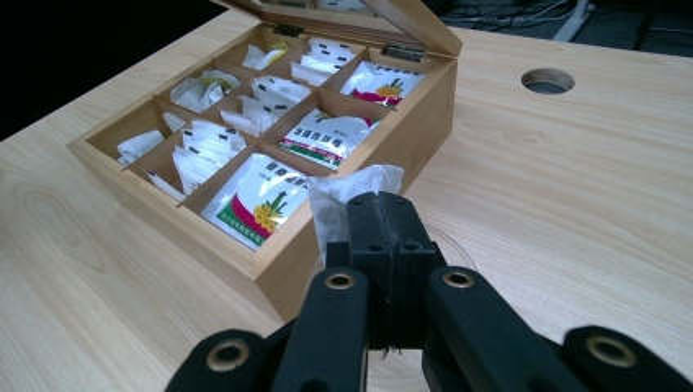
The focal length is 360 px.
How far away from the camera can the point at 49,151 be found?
0.421 metres

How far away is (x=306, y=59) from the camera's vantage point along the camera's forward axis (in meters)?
0.342

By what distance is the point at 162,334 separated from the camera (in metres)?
0.244

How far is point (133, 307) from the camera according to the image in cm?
26.2

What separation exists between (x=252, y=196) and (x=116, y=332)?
143mm

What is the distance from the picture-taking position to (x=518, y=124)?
328 millimetres

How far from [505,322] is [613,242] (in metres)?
0.235

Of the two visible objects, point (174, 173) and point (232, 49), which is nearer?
point (174, 173)

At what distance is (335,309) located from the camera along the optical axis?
6.4 centimetres

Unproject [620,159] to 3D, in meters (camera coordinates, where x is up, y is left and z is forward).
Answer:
(0.029, -0.221, 0.284)

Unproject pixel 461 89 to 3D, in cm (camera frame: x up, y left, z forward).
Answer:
(11.4, -12.3, 37.8)

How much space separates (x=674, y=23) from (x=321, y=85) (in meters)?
2.049

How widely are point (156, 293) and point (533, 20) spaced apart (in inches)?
82.36

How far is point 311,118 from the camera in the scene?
0.271 metres

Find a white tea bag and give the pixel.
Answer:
(348, 191)

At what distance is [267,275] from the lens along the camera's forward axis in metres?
0.182

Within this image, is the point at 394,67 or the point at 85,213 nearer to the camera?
the point at 394,67

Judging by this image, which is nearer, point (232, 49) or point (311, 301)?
point (311, 301)
